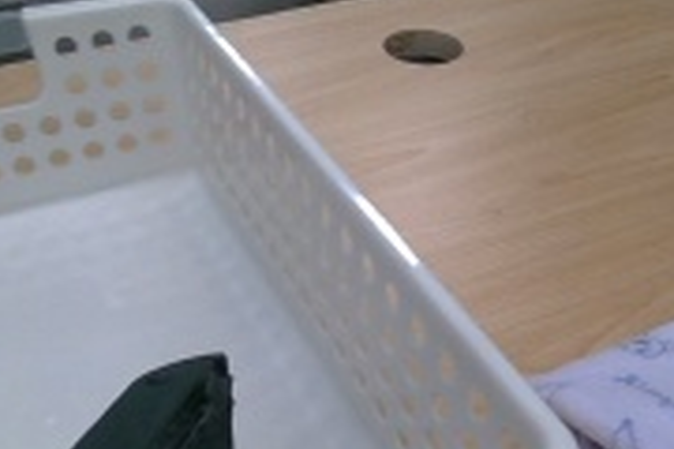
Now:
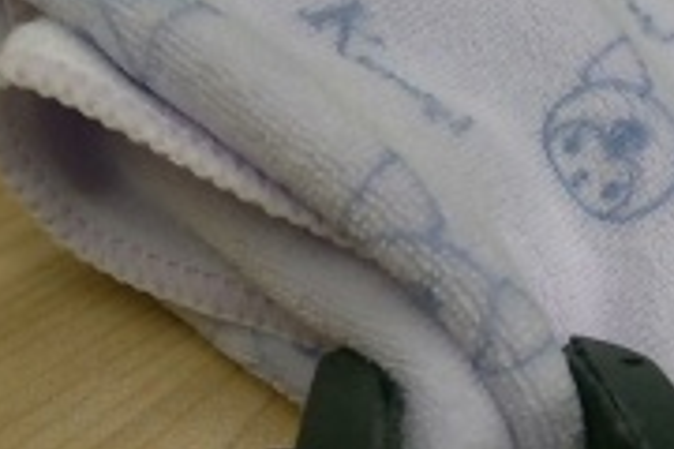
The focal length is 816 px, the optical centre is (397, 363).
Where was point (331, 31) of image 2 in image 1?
out of view
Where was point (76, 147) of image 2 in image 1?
out of view
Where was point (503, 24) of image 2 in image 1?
out of view
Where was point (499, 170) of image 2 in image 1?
out of view
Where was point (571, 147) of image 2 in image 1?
out of view
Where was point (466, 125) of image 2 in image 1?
out of view
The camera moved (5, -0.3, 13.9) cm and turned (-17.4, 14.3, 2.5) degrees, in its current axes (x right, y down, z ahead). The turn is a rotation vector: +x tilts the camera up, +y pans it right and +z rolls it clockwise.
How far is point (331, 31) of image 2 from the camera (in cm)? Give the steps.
In image 1: out of view, so can't triangulate
Depth by eye ≈ 9.8 cm
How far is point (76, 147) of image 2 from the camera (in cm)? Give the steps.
In image 1: out of view, so can't triangulate
Depth by eye ≈ 9.5 cm
